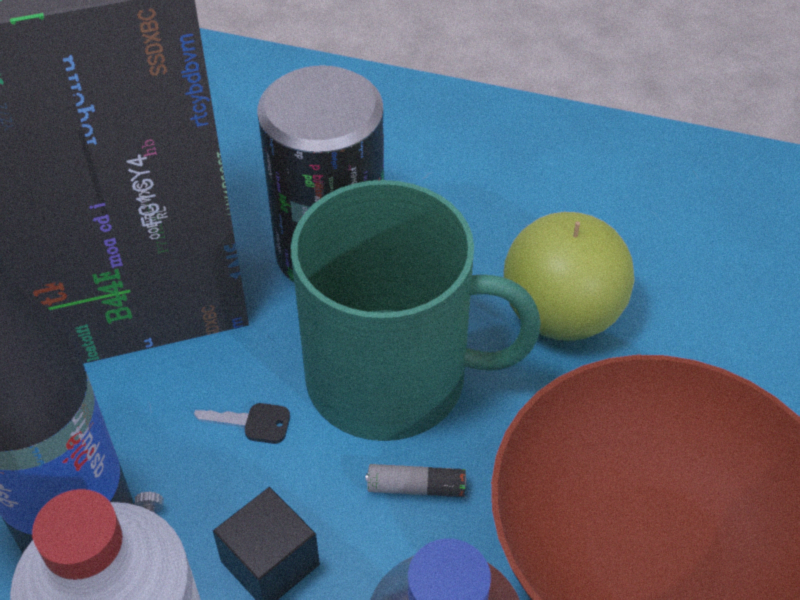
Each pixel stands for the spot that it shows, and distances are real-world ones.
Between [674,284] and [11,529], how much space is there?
391 mm

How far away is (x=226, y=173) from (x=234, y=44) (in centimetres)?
13.0

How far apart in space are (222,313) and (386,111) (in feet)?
0.683

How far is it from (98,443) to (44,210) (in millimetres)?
117

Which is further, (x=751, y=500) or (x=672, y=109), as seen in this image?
(x=672, y=109)

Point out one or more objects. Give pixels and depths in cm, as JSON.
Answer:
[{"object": "battery", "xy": [416, 480], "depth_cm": 58.3}, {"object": "mug", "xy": [384, 272], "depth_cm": 63.8}]

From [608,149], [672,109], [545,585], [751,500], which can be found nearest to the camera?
[545,585]

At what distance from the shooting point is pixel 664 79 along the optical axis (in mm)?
1905

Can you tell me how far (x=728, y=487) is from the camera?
586 mm

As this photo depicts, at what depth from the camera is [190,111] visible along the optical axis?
52.9 centimetres

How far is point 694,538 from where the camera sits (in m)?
0.573

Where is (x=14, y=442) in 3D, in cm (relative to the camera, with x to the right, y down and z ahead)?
(-15.8, 5.9, 47.2)

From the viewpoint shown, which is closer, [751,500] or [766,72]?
[751,500]

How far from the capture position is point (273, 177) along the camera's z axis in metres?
0.615

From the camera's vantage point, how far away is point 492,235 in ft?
2.315

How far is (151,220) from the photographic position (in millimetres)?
575

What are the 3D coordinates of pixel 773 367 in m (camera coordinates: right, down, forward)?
(0.209, 0.038, 0.644)

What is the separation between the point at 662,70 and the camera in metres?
1.919
